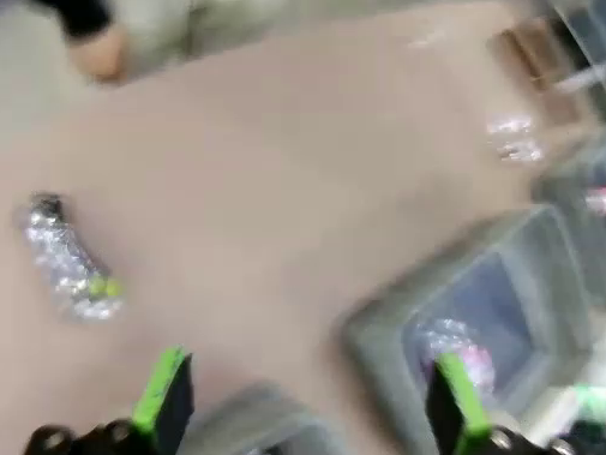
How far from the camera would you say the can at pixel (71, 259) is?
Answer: Depth: 33.0 centimeters.
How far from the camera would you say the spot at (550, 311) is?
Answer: Depth: 50.7 centimeters.
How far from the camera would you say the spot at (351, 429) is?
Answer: Depth: 41.5 centimeters.
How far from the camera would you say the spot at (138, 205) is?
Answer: Depth: 40.3 centimeters.
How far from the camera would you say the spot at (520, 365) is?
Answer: Depth: 50.1 centimeters.
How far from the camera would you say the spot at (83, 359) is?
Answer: Depth: 35.1 centimeters.
